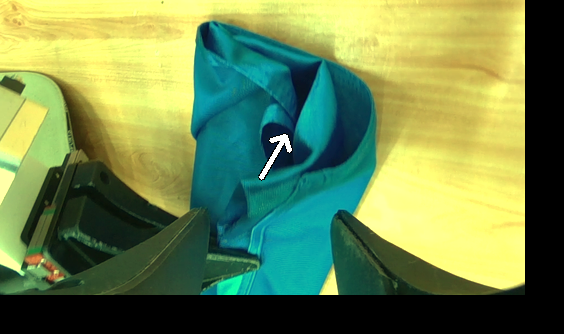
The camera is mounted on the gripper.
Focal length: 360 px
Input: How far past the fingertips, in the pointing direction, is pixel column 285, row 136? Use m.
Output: 0.053
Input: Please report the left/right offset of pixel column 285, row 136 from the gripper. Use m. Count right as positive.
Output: 0.009
